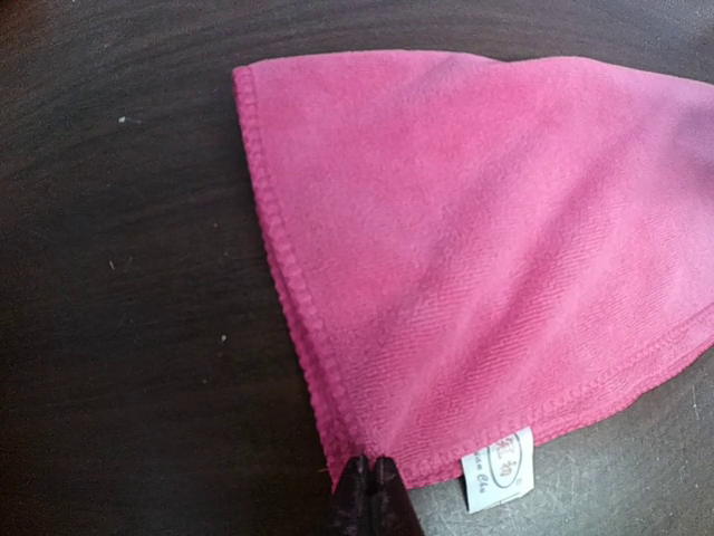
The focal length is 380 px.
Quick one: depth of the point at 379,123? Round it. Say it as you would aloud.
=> Twelve centimetres.
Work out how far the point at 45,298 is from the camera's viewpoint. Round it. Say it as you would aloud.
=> Nine centimetres.
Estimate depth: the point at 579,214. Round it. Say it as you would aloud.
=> Twelve centimetres.
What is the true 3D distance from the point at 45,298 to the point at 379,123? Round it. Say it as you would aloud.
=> Thirteen centimetres.
